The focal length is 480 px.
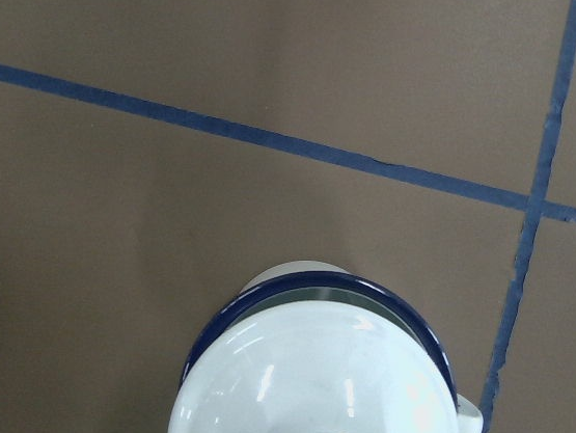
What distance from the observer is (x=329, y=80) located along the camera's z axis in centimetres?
29.0

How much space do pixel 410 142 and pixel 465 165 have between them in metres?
0.036

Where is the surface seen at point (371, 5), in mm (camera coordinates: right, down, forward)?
(50, -128, 289)

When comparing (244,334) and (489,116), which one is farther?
(489,116)

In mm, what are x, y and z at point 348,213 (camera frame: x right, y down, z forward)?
(36, -2, 291)

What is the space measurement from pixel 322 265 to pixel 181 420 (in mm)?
135

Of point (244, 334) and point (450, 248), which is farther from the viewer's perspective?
point (450, 248)

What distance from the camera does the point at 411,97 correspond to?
0.290 meters

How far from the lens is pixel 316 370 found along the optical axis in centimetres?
16.1

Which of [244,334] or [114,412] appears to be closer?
[244,334]

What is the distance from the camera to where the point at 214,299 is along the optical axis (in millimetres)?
291

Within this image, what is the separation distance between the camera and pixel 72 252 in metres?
0.289

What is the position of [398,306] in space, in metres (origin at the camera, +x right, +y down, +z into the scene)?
(0.046, 0.037, 0.201)

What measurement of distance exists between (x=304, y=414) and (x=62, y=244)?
199mm

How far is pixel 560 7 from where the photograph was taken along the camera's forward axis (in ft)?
0.954

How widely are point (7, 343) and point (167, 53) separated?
198 millimetres

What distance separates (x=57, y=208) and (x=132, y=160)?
0.053 m

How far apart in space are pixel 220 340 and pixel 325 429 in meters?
0.047

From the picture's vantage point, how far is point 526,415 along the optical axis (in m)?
0.294

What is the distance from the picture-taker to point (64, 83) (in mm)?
287

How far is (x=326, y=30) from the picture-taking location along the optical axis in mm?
289
